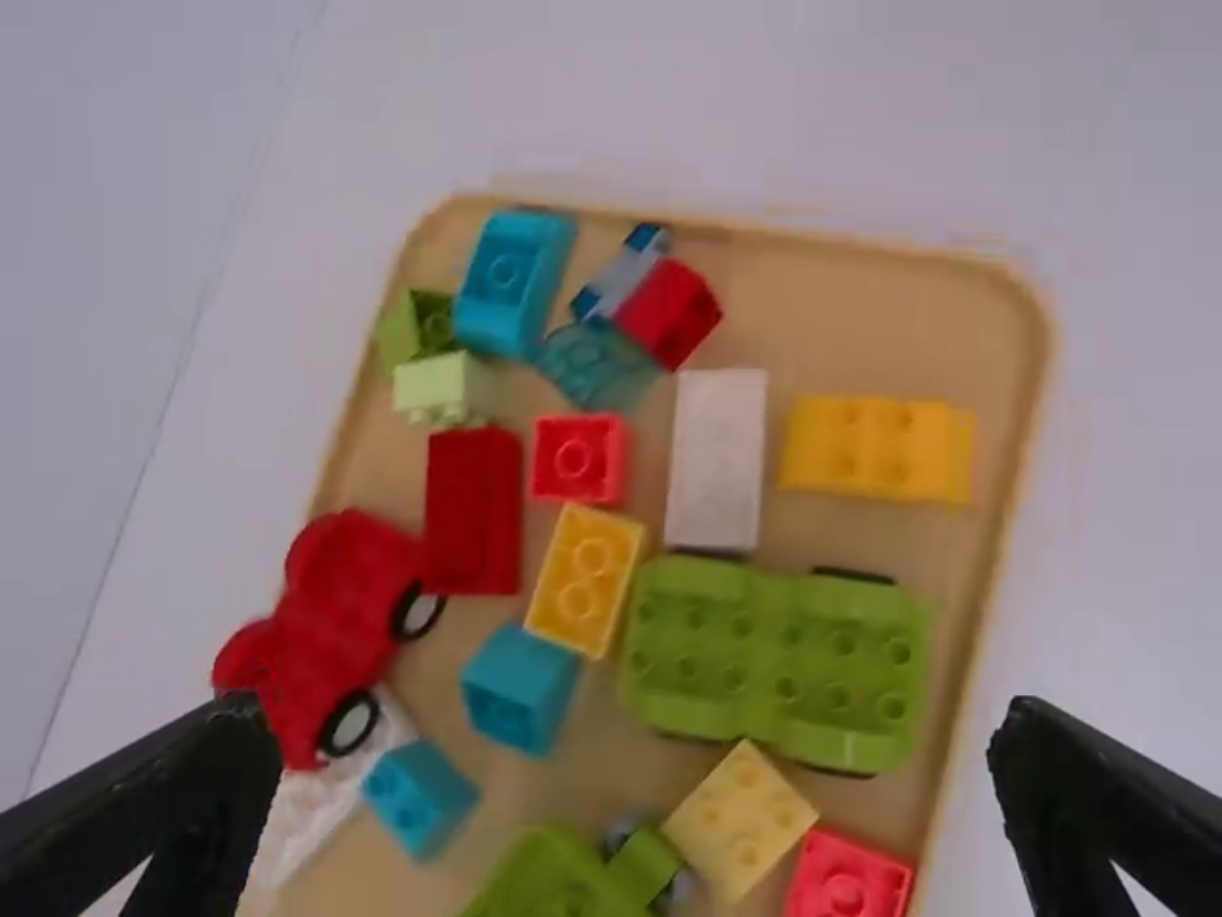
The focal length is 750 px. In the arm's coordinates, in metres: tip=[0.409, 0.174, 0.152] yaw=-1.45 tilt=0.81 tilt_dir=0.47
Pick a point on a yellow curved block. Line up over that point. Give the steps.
Yellow curved block: at (867, 447)
Going straight down, the gripper lands at: (793, 706)
Error right in the image ~ 0.030 m
Error up in the image ~ 0.080 m
Image right, in the arm's axes = (cos(yaw), sin(yaw)) = (cos(-1.45), sin(-1.45)) = (0.121, -0.993)
Image up, in the arm's axes = (-sin(yaw), cos(yaw)) = (0.993, 0.121)
Move = error right * image right + error up * image up = 0.030 * (0.121, -0.993) + 0.080 * (0.993, 0.121) = (0.083, -0.020) m
Target = tip + move = (0.409, 0.174) + (0.083, -0.020) = (0.492, 0.154) m
Length of the move = sqrt(0.083**2 + (-0.020)**2) = 0.085 m
Lined up to begin with (within 0.02 m)? 0.085 >= 0.02, so no
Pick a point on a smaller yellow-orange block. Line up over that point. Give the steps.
Smaller yellow-orange block: at (596, 545)
Going straight down, the gripper lands at: (793, 706)
Error right in the image ~ -0.064 m
Error up in the image ~ 0.054 m
Image right, in the arm's axes = (cos(yaw), sin(yaw)) = (cos(-1.45), sin(-1.45)) = (0.121, -0.993)
Image up, in the arm's axes = (-sin(yaw), cos(yaw)) = (0.993, 0.121)
Move = error right * image right + error up * image up = -0.064 * (0.121, -0.993) + 0.054 * (0.993, 0.121) = (0.046, 0.070) m
Target = tip + move = (0.409, 0.174) + (0.046, 0.070) = (0.455, 0.244) m
Length of the move = sqrt(0.046**2 + 0.070**2) = 0.084 m
Lined up to begin with (within 0.02 m)? 0.084 >= 0.02, so no
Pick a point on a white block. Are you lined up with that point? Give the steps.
White block: at (715, 495)
Going straight down, the gripper lands at: (793, 706)
Error right in the image ~ -0.023 m
Error up in the image ~ 0.070 m
Image right, in the arm's axes = (cos(yaw), sin(yaw)) = (cos(-1.45), sin(-1.45)) = (0.121, -0.993)
Image up, in the arm's axes = (-sin(yaw), cos(yaw)) = (0.993, 0.121)
Move = error right * image right + error up * image up = -0.023 * (0.121, -0.993) + 0.070 * (0.993, 0.121) = (0.067, 0.031) m
Target = tip + move = (0.409, 0.174) + (0.067, 0.031) = (0.476, 0.205) m
Length of the move = sqrt(0.067**2 + 0.031**2) = 0.074 m
Lined up (within 0.02 m)? 0.074 >= 0.02, so no
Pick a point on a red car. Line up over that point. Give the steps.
Red car: at (354, 600)
Going straight down, the gripper lands at: (793, 706)
Error right in the image ~ -0.163 m
Error up in the image ~ 0.038 m
Image right, in the arm's axes = (cos(yaw), sin(yaw)) = (cos(-1.45), sin(-1.45)) = (0.121, -0.993)
Image up, in the arm's axes = (-sin(yaw), cos(yaw)) = (0.993, 0.121)
Move = error right * image right + error up * image up = -0.163 * (0.121, -0.993) + 0.038 * (0.993, 0.121) = (0.018, 0.166) m
Target = tip + move = (0.409, 0.174) + (0.018, 0.166) = (0.427, 0.340) m
Length of the move = sqrt(0.018**2 + 0.166**2) = 0.167 m
Lined up to begin with (within 0.02 m)? 0.167 >= 0.02, so no
